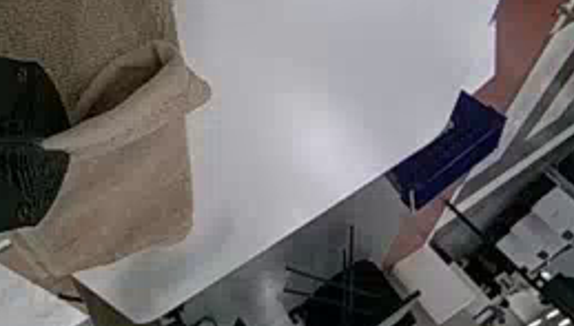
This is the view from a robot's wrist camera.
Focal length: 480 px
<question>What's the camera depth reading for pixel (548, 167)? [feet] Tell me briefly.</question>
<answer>Pixel (548, 167) lies at roughly 23 feet from the camera.</answer>
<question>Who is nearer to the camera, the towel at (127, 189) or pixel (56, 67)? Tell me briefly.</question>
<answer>Looking at the towel at (127, 189) and pixel (56, 67), what sits nearer the lens is pixel (56, 67).</answer>
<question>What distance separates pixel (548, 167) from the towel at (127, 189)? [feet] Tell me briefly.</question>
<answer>The Euclidean distance from pixel (548, 167) to the towel at (127, 189) measures 24 feet.</answer>
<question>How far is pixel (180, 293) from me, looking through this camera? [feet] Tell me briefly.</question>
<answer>The distance between the lens and pixel (180, 293) is 2 feet.</answer>
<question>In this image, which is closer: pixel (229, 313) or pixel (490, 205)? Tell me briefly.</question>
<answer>Depth-wise, of pixel (229, 313) and pixel (490, 205), the nearer is pixel (229, 313).</answer>
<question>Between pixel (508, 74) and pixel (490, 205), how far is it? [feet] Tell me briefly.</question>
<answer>A string stretched from pixel (490, 205) to pixel (508, 74) would measure 11 feet.</answer>
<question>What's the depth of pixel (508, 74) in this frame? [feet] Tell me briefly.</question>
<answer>The range from the camera to pixel (508, 74) is 12 feet.</answer>
